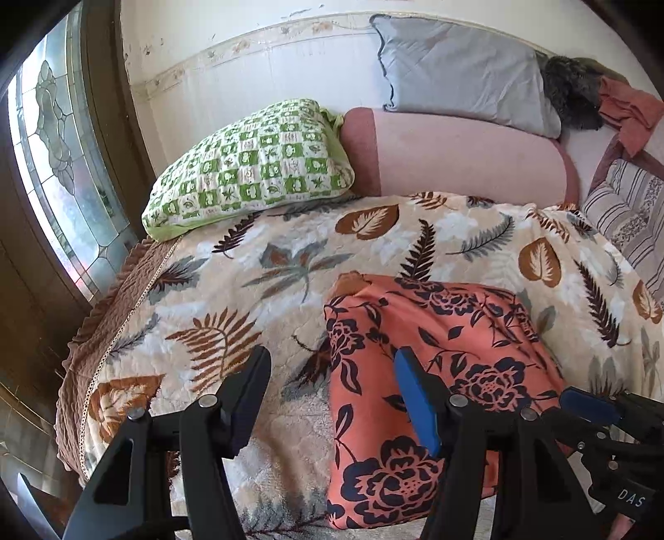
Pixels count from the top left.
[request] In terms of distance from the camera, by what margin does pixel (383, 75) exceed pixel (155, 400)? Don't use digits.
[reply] thirteen inches
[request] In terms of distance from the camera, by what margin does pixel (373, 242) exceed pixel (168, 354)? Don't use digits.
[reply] six inches
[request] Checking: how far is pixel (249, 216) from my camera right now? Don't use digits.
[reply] twenty-two inches
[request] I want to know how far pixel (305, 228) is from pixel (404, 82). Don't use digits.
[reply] twenty-one inches
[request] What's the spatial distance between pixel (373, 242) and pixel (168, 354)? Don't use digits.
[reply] fifteen inches
